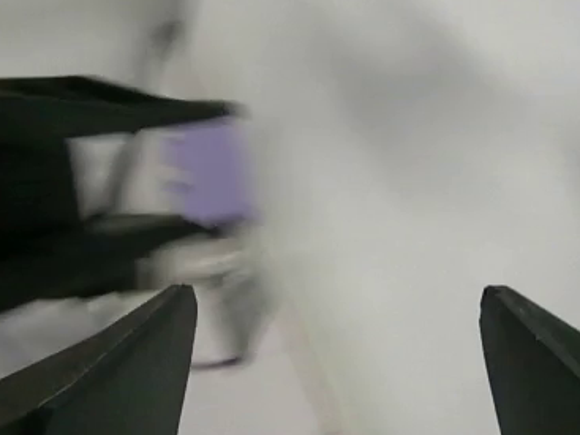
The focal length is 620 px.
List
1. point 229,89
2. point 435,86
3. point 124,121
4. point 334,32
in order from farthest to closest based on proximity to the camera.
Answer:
point 229,89 > point 334,32 > point 435,86 > point 124,121

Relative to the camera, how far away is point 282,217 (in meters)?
0.55

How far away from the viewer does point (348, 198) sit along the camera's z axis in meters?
0.45

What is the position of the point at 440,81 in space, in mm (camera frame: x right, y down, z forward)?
(88, -80, 357)

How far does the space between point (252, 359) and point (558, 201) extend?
39.5 cm

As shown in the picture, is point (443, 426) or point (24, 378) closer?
point (24, 378)

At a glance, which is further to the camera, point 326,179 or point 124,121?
point 326,179

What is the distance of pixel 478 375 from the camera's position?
350 millimetres

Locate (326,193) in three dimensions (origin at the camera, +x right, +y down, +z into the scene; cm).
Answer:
(2.9, -1.8, 47.8)

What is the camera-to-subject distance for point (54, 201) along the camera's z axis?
24.5cm

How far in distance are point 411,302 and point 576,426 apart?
314 mm

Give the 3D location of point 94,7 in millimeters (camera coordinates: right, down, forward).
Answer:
(-238, -258, 779)

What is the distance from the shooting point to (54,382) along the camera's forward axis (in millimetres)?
92

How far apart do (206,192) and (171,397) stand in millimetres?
93

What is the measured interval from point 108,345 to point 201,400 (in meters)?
0.69

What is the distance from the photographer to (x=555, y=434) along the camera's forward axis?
0.316 feet

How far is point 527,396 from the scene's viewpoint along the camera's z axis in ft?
0.36

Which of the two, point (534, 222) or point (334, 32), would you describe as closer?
point (534, 222)

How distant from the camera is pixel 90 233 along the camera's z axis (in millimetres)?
221

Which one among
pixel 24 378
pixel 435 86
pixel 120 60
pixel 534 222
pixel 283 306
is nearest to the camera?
pixel 24 378

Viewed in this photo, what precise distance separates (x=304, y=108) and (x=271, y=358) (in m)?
0.23

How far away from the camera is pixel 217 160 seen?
0.691 ft

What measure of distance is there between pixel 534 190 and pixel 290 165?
0.26 meters
